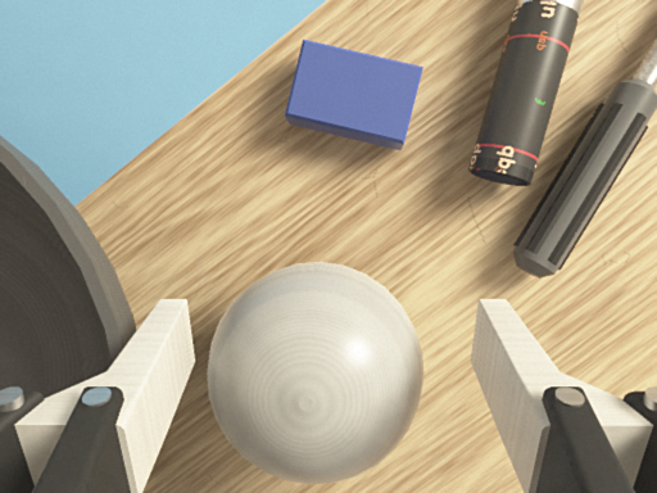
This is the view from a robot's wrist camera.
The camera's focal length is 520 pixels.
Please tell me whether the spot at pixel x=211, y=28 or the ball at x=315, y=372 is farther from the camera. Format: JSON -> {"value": "spot at pixel x=211, y=28"}
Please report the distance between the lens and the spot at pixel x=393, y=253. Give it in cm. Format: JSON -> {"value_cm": 16.5}
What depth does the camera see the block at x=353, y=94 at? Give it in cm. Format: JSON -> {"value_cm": 15.1}
